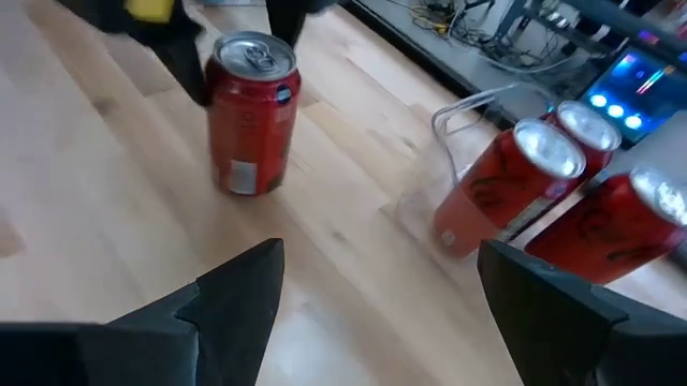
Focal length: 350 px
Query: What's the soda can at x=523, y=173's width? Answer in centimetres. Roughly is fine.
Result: 6 centimetres.
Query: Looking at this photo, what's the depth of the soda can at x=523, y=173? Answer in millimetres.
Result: 234 millimetres.
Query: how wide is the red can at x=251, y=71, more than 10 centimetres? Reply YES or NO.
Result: NO.
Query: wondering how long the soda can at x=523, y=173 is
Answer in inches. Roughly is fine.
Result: 5 inches.
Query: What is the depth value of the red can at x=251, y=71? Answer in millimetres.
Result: 224 millimetres.
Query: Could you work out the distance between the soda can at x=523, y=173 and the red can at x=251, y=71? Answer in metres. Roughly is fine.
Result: 0.19 metres.
